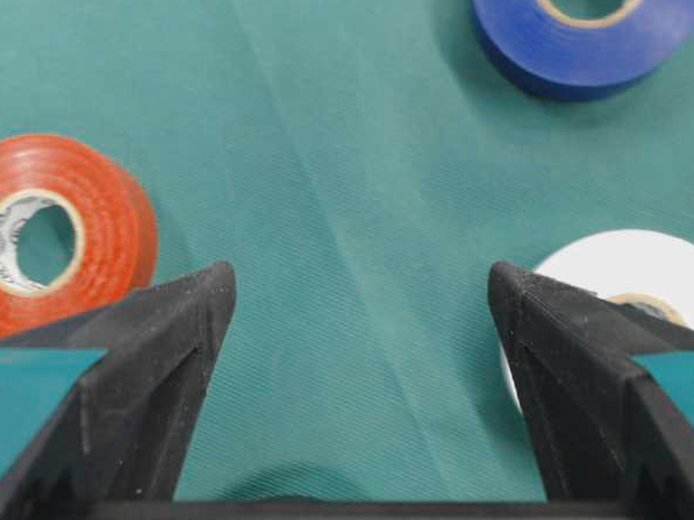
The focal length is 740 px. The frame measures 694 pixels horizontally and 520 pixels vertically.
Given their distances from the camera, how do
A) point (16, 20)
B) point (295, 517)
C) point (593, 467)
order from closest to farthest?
1. point (295, 517)
2. point (593, 467)
3. point (16, 20)

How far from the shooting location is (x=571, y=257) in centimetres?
22.6

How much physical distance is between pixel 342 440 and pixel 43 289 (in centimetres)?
11.2

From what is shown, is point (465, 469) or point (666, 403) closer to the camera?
point (666, 403)

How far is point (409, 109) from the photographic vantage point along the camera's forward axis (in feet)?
0.845

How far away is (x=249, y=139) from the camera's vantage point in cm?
26.2

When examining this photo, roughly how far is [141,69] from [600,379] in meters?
0.221

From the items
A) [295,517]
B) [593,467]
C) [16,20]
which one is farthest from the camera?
[16,20]

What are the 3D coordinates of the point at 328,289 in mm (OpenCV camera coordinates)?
(-6, 10, 254)

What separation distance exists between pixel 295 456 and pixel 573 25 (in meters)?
0.168

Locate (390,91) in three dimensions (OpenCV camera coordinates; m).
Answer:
(0.015, -0.059, 0.259)

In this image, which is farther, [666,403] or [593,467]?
[593,467]

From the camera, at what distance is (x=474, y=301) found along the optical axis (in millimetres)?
250

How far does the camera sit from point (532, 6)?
0.784 ft

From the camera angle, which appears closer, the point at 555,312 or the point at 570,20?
the point at 555,312

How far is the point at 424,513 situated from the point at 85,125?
233 mm

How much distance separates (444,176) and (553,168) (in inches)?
1.45

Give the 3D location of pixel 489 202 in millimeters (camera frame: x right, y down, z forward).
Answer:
(49, -19, 252)

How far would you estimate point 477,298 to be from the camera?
0.250m

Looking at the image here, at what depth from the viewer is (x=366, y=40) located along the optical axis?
0.261 meters

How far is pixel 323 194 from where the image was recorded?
257 millimetres

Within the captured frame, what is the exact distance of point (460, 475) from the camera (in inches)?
9.64

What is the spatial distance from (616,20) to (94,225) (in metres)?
0.182
